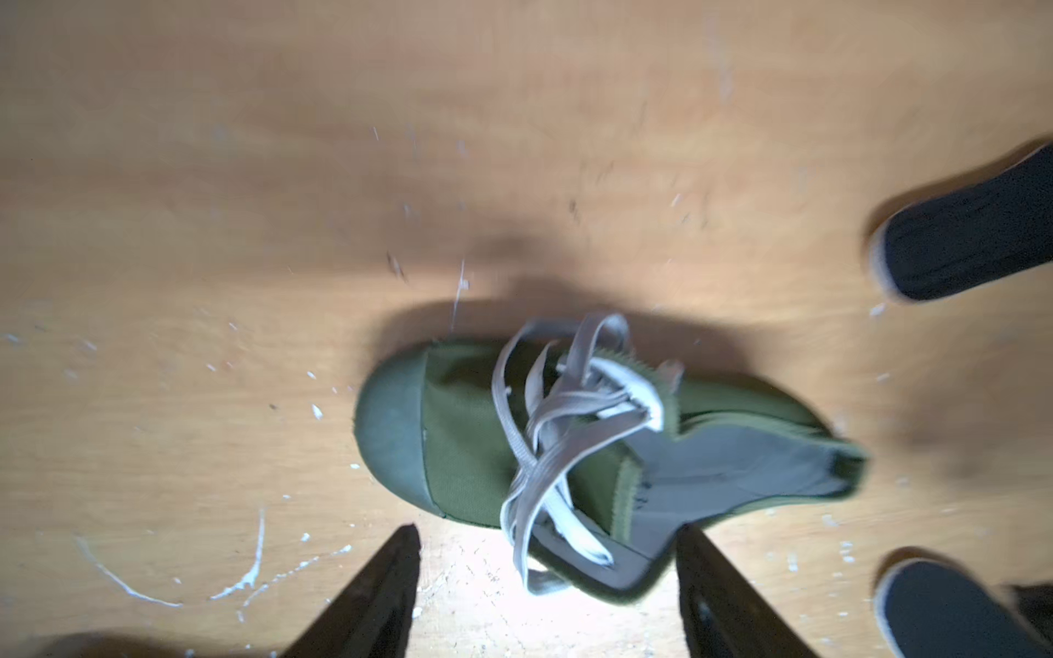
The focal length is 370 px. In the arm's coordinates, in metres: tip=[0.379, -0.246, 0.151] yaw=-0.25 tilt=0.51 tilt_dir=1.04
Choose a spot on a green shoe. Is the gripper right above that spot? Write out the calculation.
Green shoe: pixel (473, 439)
Where the gripper would land: (515, 463)
Offset right in the image ~ -0.018 m
Offset up in the image ~ 0.001 m
Image right, in the arm's axes = (cos(yaw), sin(yaw)) = (cos(-0.25), sin(-0.25)) = (0.969, -0.247)
Image up, in the arm's axes = (-sin(yaw), cos(yaw)) = (0.247, 0.969)
Move = offset right * image right + offset up * image up = -0.018 * (0.969, -0.247) + 0.001 * (0.247, 0.969) = (-0.017, 0.005) m
Target = tip + move = (0.379, -0.246) + (-0.017, 0.005) = (0.362, -0.241) m
Length of the move = sqrt((-0.017)**2 + 0.005**2) = 0.018 m
Lined up (within 0.02 m)? 0.018 < 0.02, so yes
